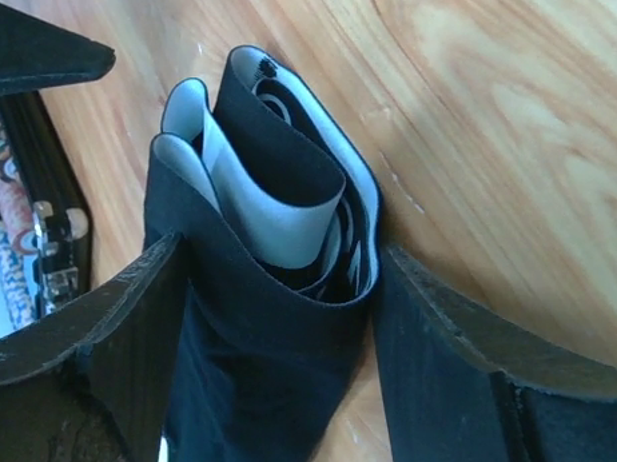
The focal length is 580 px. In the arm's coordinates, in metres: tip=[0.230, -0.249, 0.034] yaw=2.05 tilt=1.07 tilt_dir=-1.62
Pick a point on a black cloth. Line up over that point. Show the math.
Black cloth: pixel (269, 353)
Spot straight below the gripper: (280, 246)
Gap right in the image ~ 0.009 m
Gap up in the image ~ -0.025 m
Image right, in the arm's axes = (cos(yaw), sin(yaw)) = (cos(2.05), sin(2.05)) = (-0.461, 0.887)
Image up, in the arm's axes = (-sin(yaw), cos(yaw)) = (-0.887, -0.461)
Move = gap right * image right + gap up * image up = 0.009 * (-0.461, 0.887) + (-0.025) * (-0.887, -0.461) = (0.018, 0.020) m
Target = tip + move = (0.230, -0.249) + (0.018, 0.020) = (0.248, -0.229) m
Length of the move = sqrt(0.018**2 + 0.020**2) = 0.027 m
Already lined up (within 0.02 m)? 0.027 >= 0.02, so no
